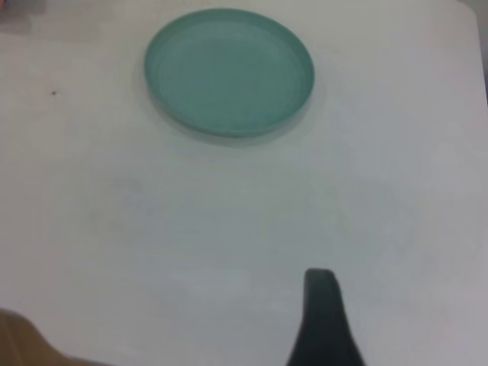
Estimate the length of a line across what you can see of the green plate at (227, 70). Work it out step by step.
True size ≈ 20.3 cm
Edge pixels: (146, 73), (313, 73)
Size in the image = 313 − 146 = 167 px
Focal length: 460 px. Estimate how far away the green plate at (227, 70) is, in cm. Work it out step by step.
Depth = focal length × true size / size in the image = 460 × 20.3 / 167 = 55.9 cm
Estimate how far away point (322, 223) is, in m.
0.485
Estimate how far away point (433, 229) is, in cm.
49.3
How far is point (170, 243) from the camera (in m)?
0.459
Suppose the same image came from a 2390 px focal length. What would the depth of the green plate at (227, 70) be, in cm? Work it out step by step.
Depth = focal length × true size / size in the image = 2390 × 20.3 / 167 = 290.5 cm
